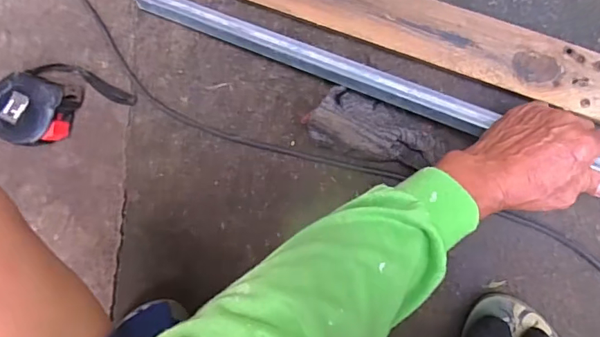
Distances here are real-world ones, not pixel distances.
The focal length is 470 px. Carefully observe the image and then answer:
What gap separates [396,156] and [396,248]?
0.172m

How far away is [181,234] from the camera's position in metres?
0.542

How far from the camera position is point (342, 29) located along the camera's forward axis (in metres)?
0.475

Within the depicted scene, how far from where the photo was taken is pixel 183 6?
0.515 metres

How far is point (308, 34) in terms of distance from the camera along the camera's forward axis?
1.647 ft

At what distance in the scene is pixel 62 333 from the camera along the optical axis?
0.247m

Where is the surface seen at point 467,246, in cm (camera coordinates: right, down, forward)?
(16.7, 7.7, 45.6)

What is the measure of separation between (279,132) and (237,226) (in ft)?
0.362

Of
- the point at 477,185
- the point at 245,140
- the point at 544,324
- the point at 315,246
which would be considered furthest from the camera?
the point at 245,140

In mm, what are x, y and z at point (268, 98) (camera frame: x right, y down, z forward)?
(-31, -76, 514)

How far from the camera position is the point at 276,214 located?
515 mm

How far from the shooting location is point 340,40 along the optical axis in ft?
1.612

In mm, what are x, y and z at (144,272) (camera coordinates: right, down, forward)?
(-165, 111, 556)

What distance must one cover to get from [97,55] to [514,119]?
46.1 cm

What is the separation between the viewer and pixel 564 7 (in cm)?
42.7

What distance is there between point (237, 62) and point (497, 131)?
28.8cm

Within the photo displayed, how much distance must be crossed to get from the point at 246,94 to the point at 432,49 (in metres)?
0.205

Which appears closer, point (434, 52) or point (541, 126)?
point (541, 126)

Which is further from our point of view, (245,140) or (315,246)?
(245,140)

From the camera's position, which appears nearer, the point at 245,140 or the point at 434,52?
the point at 434,52

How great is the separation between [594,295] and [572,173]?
0.532ft

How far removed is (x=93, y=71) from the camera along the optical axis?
57.1cm

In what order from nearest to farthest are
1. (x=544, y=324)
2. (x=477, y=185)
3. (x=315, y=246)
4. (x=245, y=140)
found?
(x=315, y=246) < (x=477, y=185) < (x=544, y=324) < (x=245, y=140)
